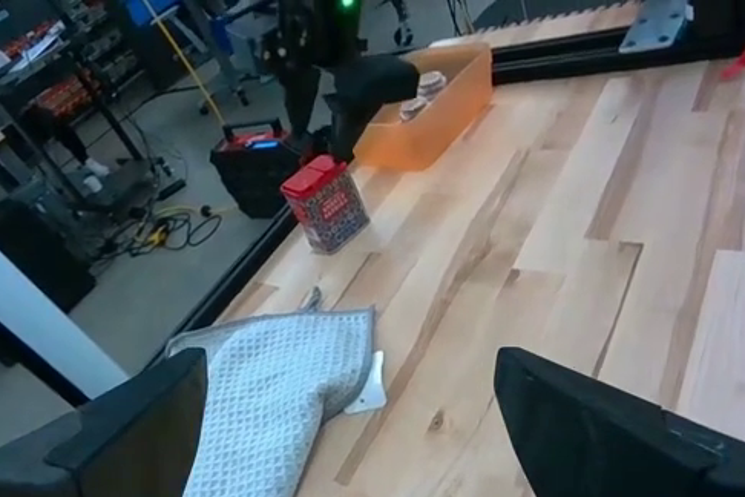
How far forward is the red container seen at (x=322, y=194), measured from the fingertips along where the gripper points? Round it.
Something like 41 cm.

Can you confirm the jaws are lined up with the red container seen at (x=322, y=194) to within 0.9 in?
No.

